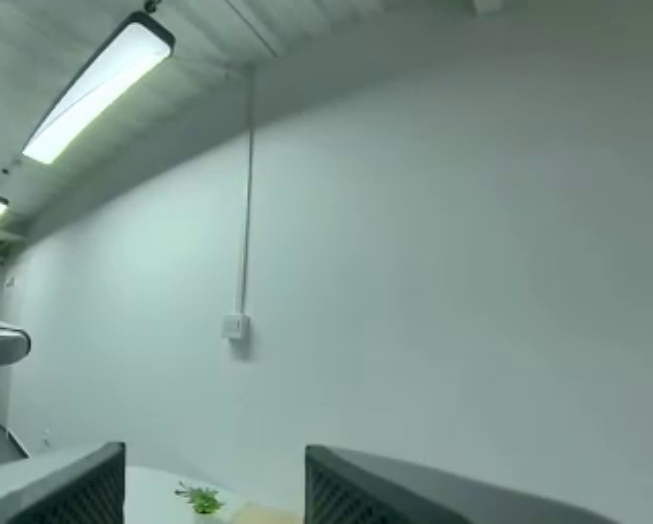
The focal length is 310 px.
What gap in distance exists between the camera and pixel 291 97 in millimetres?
1226

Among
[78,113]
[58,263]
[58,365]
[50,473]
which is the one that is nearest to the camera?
[50,473]

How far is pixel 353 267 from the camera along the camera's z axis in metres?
0.946

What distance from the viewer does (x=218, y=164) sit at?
129.1 centimetres

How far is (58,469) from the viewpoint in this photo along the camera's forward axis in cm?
5.3

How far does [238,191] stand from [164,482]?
1133 millimetres

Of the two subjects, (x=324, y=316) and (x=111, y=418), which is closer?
(x=324, y=316)

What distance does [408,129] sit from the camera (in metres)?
0.993

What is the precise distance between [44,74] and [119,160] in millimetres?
763

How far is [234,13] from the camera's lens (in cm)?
110.3

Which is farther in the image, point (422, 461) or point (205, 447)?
point (205, 447)

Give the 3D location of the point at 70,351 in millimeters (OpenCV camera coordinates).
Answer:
(-1578, 572, 1446)

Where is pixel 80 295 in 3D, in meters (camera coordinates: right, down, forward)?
(-1.534, 0.203, 1.534)

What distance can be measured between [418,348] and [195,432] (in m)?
0.821

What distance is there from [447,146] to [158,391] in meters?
1.367

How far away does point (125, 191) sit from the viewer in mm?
1581

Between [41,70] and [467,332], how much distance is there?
2099 mm

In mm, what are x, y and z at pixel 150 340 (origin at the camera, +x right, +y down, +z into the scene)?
(-758, 353, 1181)

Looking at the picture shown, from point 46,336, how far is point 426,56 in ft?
9.246

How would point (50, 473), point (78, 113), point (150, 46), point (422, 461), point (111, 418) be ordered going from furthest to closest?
point (111, 418) → point (78, 113) → point (150, 46) → point (422, 461) → point (50, 473)

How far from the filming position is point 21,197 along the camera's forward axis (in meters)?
2.005

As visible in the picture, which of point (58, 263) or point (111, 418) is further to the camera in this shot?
point (58, 263)

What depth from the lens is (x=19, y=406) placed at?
1.637m
